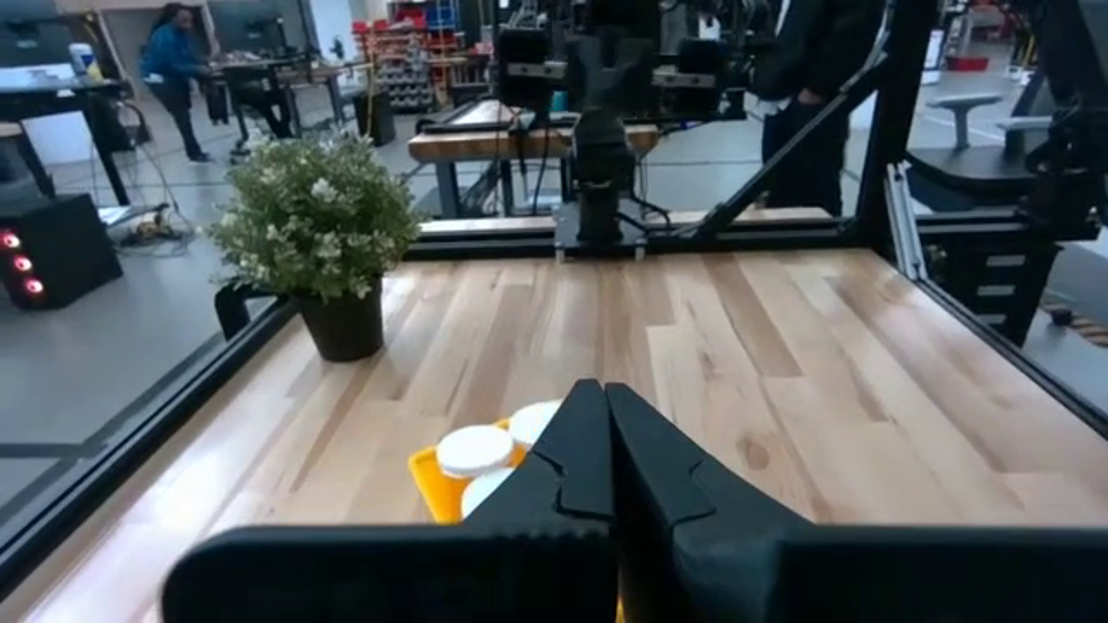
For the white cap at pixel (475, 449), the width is 4.4 cm.
